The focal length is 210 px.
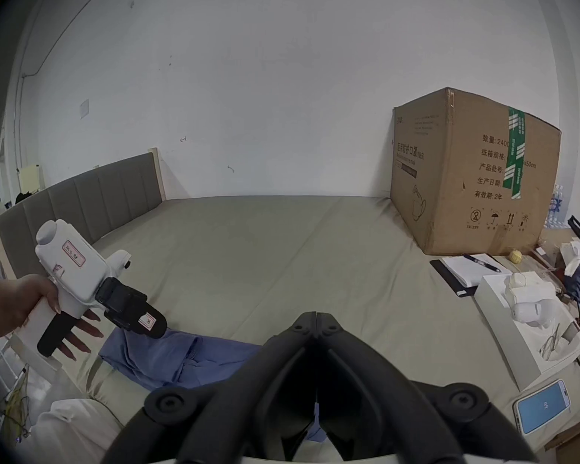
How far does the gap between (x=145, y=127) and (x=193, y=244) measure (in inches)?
46.30

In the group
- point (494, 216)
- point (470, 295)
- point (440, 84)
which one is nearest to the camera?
point (470, 295)

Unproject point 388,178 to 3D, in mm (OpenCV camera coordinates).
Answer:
(538, -295, 1053)

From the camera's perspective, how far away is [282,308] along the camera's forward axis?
0.435 m

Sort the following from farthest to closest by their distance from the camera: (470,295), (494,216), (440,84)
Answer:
1. (440,84)
2. (494,216)
3. (470,295)

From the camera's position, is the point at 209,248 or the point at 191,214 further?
the point at 191,214

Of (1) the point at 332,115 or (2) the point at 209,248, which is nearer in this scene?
(2) the point at 209,248

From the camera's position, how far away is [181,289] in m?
0.503

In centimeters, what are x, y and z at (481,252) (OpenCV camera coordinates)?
(63.0, 7.5, 50.5)

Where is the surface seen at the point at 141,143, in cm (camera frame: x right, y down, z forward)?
(-113.8, -64.5, 127.0)

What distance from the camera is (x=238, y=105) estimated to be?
3.426ft

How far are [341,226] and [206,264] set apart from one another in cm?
49.0

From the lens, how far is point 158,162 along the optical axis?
1.291 metres

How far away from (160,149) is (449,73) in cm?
186.6

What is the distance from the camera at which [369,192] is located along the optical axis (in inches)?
43.75

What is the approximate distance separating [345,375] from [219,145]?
4.338 ft

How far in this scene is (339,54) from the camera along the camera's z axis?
814 mm

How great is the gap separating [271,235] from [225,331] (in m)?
0.415

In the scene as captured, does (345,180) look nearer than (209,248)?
No

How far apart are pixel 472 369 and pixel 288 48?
141.1 cm

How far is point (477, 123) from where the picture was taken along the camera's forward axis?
359mm

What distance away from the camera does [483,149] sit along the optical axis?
0.381 metres

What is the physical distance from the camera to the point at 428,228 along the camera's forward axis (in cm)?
55.1
